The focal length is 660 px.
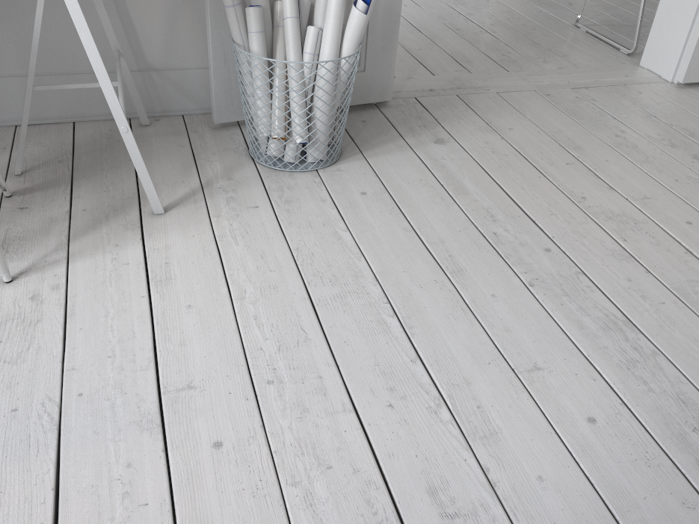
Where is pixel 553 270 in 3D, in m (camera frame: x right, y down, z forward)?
(0.51, 0.02, 1.66)

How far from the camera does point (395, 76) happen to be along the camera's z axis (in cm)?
270

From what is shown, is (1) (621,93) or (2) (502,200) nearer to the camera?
(2) (502,200)

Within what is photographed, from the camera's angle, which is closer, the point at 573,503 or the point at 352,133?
the point at 573,503

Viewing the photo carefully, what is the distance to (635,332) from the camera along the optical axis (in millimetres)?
1484

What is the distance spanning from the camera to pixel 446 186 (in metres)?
1.98

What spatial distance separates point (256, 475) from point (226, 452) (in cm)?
7

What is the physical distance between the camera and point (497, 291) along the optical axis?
157 cm

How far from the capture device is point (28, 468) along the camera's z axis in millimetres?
1103

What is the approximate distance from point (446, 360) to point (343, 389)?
23 centimetres

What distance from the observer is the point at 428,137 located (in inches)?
88.6

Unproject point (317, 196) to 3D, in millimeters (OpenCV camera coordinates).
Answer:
(-91, -185, 1881)

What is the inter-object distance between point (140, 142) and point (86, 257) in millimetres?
622

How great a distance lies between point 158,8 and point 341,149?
72 cm

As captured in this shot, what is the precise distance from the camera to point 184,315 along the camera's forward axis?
1.43 m

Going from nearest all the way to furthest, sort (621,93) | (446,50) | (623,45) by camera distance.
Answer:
1. (621,93)
2. (446,50)
3. (623,45)

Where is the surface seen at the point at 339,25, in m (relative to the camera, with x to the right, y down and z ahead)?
(-0.03, -0.67, 1.86)

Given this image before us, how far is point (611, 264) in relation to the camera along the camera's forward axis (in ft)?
5.58

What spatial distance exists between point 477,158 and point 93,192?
117 cm

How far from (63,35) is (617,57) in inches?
94.6

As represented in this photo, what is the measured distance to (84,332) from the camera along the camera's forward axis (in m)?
1.37

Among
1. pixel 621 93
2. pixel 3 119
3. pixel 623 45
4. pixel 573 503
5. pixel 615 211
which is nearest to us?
pixel 573 503

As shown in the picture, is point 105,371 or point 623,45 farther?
point 623,45
